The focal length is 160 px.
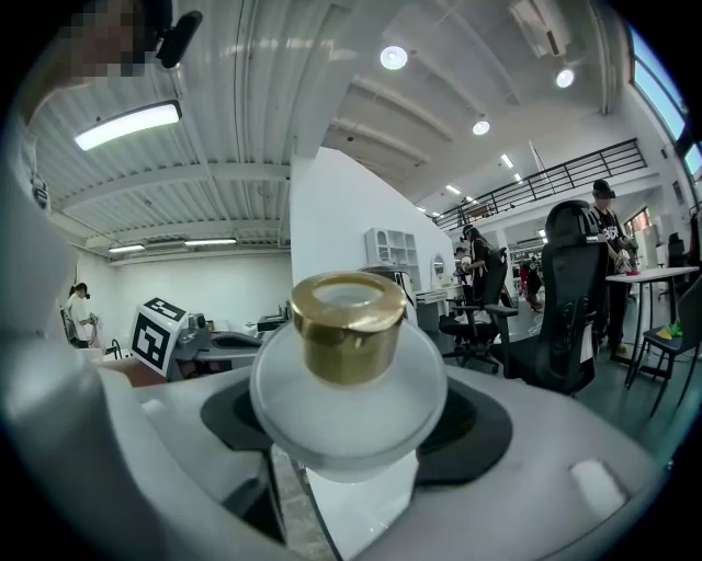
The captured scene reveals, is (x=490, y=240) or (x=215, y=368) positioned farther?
(x=490, y=240)

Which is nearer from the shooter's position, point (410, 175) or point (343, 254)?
point (343, 254)

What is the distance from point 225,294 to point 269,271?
131.9cm

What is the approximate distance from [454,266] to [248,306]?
216.07 inches

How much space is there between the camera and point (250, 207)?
2517 millimetres

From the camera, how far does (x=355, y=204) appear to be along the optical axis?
8.428 feet

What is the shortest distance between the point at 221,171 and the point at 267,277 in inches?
122.78

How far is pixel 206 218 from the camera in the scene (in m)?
2.491

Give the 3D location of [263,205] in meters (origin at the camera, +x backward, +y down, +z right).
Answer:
(-2.545, -1.293, -1.532)

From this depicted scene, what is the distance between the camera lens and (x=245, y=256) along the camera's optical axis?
3.948 metres

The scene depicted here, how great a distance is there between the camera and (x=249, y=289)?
3.966 meters

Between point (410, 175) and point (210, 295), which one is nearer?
point (210, 295)

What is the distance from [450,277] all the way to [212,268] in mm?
5997

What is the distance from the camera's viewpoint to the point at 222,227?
8.899 ft

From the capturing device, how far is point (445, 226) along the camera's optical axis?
557.4cm

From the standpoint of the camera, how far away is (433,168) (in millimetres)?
5072

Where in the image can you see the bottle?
(349,384)

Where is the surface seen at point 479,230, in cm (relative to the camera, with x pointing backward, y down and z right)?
(-436.4, -155.2, 405.5)
